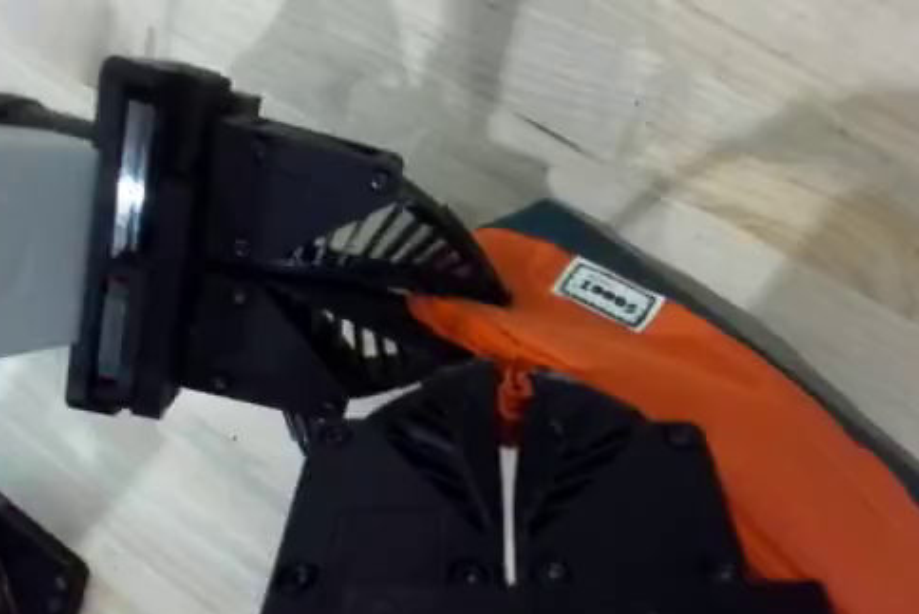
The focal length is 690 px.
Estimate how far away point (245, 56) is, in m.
0.336
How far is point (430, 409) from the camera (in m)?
0.154
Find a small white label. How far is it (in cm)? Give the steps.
Location: (593, 286)
Edges: (562, 272), (653, 316)
Apparent span = sqrt((653 - 562)^2 + (316 - 272)^2) = 101 px
Actual span ≈ 3.7 cm
Distance = focal length * actual span / apparent span = 690 * 3.7 / 101 = 25.3 cm
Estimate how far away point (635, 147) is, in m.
0.280
